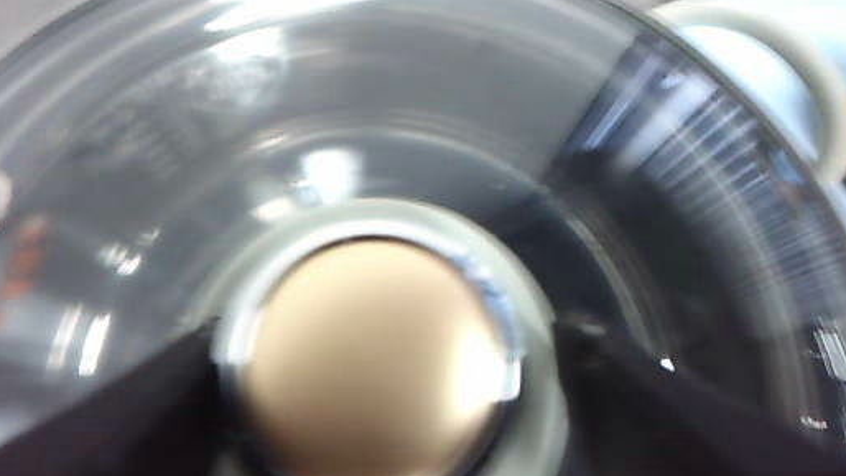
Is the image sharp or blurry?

It is blurry, with smeared reflections and bright highlights.

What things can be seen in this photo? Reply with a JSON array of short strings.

["glass lid", "round tan knob with a shiny rim", "dark gripper fingers", "pale rounded object at the upper right"]

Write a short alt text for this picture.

Blurry close-up of a glass lid and its knob

Robot, how far are your fingertips from the lid knob at (x=376, y=366)?

~1.8 cm

